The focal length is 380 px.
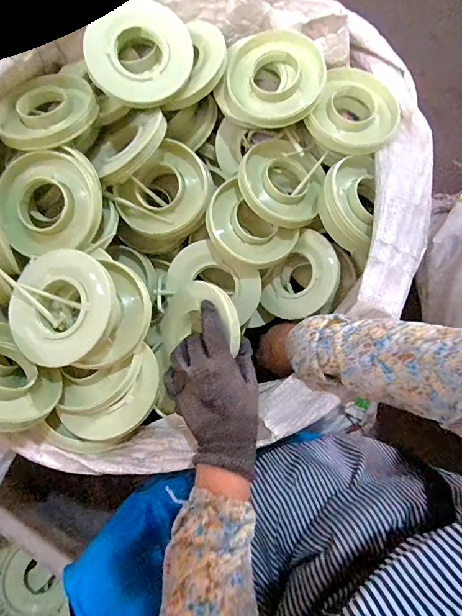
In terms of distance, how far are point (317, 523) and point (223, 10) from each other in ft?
2.248

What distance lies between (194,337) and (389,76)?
473 mm

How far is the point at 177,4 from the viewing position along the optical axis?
50.5 cm

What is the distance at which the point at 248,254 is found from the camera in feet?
1.708

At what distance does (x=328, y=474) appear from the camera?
0.472 m

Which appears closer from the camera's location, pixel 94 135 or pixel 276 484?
pixel 276 484

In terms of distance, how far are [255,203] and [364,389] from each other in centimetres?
26.9

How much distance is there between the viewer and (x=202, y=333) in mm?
416

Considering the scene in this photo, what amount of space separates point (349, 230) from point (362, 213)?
31mm

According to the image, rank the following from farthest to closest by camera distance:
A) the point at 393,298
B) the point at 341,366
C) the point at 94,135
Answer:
the point at 94,135 > the point at 393,298 > the point at 341,366

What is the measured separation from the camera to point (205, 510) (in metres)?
0.338

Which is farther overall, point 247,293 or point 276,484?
point 247,293

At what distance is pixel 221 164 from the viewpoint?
560 mm

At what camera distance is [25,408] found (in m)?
0.406

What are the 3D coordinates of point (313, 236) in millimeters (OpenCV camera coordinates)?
(118, -102, 535)

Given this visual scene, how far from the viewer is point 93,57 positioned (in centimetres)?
46.6

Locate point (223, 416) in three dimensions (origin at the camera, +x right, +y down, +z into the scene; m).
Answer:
(-0.007, 0.108, 0.375)

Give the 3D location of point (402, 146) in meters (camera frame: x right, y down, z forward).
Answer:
(0.232, -0.219, 0.512)

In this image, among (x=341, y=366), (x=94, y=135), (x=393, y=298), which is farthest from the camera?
(x=94, y=135)

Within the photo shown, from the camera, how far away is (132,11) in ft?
1.540

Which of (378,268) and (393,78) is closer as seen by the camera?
(378,268)

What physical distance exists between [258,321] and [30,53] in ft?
1.545
